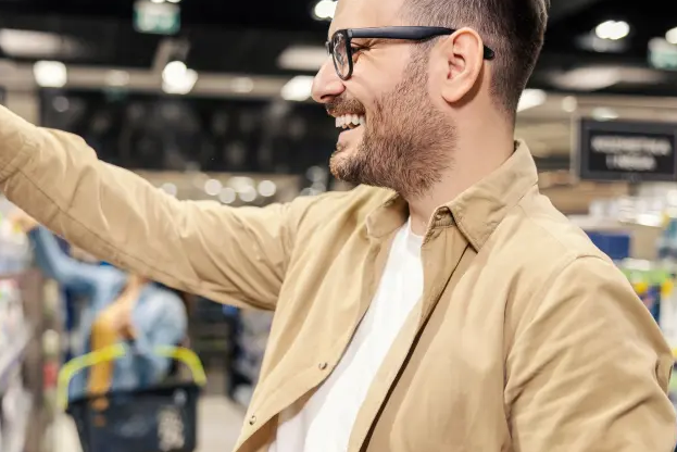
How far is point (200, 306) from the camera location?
14750mm

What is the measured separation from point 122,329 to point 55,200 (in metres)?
2.92

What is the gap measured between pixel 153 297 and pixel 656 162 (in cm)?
400

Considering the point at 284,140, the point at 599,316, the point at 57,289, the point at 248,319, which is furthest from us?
the point at 248,319

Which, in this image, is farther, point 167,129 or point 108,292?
point 167,129

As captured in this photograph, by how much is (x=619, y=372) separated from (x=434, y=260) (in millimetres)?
322

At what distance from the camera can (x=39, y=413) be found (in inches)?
181

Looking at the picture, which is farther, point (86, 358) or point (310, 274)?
point (86, 358)

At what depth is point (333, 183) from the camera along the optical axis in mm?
12401

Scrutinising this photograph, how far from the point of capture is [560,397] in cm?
115

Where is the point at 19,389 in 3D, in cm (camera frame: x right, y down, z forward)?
(-138, 71, 424)

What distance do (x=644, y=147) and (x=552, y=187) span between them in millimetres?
6420

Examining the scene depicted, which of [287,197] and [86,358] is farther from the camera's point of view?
[287,197]

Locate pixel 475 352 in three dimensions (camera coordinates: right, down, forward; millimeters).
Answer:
(177, 163, 1251)

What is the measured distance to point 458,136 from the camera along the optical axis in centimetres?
145

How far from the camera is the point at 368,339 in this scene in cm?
145

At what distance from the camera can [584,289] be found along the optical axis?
1.19 m

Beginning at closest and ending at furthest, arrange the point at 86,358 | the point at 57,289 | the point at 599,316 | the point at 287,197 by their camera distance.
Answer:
the point at 599,316, the point at 86,358, the point at 57,289, the point at 287,197

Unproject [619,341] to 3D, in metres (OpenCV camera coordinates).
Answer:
(0.34, 0.14, 1.16)

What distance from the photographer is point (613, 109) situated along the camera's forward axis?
1124 centimetres

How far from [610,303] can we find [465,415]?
0.76ft

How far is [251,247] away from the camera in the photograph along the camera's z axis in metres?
1.81

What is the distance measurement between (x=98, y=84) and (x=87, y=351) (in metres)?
6.47
